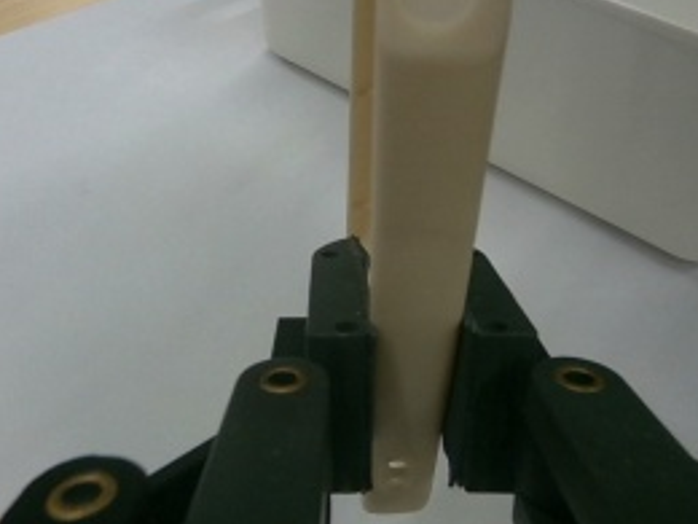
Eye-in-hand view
closest to lens, the phone case at (428,194) or the bin at (637,98) = phone case
farther one between the spot at pixel (347,334) and the spot at pixel (616,235) = spot at pixel (616,235)
depth difference (the spot at pixel (280,307) farther than the spot at pixel (436,253)) (mm) = 152
the spot at pixel (581,154) depth (mm) = 243
